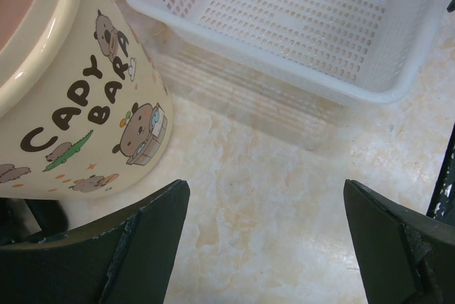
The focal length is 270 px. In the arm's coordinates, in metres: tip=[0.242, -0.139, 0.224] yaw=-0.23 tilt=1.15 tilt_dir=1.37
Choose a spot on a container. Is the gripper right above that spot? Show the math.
Container: at (82, 104)
Going straight down, the gripper lands at: (276, 213)
Gap right in the image ≈ -0.132 m
Gap up in the image ≈ 0.064 m
Image right, in the arm's axes = (cos(yaw), sin(yaw)) = (cos(-0.23), sin(-0.23)) = (0.974, -0.228)
Image up, in the arm's axes = (-sin(yaw), cos(yaw)) = (0.228, 0.974)
Move = gap right · image right + gap up · image up = -0.132 · (0.974, -0.228) + 0.064 · (0.228, 0.974) = (-0.114, 0.092) m
Goal = tip + move = (0.242, -0.139) + (-0.114, 0.092) = (0.128, -0.047) m
Distance to move = √((-0.114)² + 0.092²) = 0.146 m
Lined up (within 0.02 m)? 0.146 ≥ 0.02, so no
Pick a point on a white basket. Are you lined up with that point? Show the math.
White basket: at (344, 47)
Going straight down, the gripper lands at: (276, 213)
Gap right in the image ≈ 0.105 m
Gap up in the image ≈ 0.240 m
Image right, in the arm's axes = (cos(yaw), sin(yaw)) = (cos(-0.23), sin(-0.23)) = (0.974, -0.228)
Image up, in the arm's axes = (-sin(yaw), cos(yaw)) = (0.228, 0.974)
Move = gap right · image right + gap up · image up = 0.105 · (0.974, -0.228) + 0.240 · (0.228, 0.974) = (0.157, 0.210) m
Goal = tip + move = (0.242, -0.139) + (0.157, 0.210) = (0.399, 0.071) m
Distance to move = √(0.157² + 0.210²) = 0.262 m
Lined up (within 0.02 m)? 0.262 ≥ 0.02, so no
